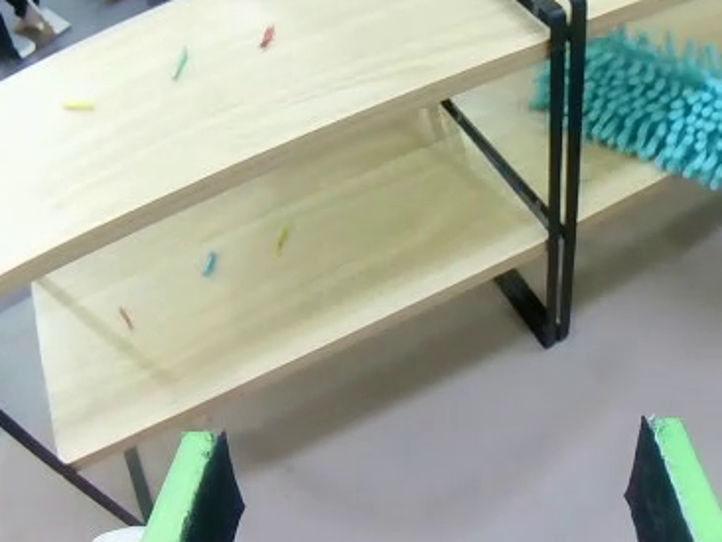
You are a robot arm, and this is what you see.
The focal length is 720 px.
The distance between the lens and the point at (466, 241) is 53.1 cm.
In this image, the point at (626, 202) is behind the point at (440, 71) by roughly 15.1 cm.
The point at (367, 351) has a depth from the camera of 67.2 cm.
The estimated depth of the point at (296, 430) from the camera is 63.6 cm.
The point at (79, 318) appears at a camera distance of 55.5 cm.
The real-world distance between the point at (626, 202) and the point at (440, 71) is approximately 22.9 cm.
From the viewpoint of this photo, the point at (217, 272) is 55.8 cm away.
